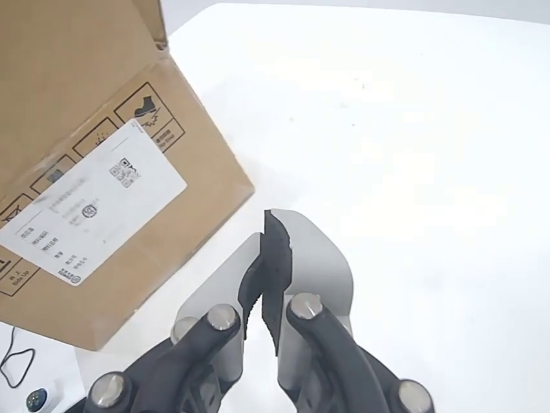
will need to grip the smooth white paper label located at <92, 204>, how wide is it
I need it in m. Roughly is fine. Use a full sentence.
The smooth white paper label located at <92, 204> has a width of 0.08 m.
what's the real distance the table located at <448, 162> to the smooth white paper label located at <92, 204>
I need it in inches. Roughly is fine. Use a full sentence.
The table located at <448, 162> and the smooth white paper label located at <92, 204> sit about 12 in from each other.
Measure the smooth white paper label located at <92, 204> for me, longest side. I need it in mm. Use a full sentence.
Based on the photo, the length of the smooth white paper label located at <92, 204> is estimated at 131 mm.
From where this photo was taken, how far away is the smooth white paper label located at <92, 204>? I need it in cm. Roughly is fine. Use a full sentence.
Seen from the camera, the smooth white paper label located at <92, 204> lies at a depth of 25 cm.
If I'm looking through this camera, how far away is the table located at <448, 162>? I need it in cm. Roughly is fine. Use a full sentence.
The table located at <448, 162> lies at roughly 26 cm from the camera.
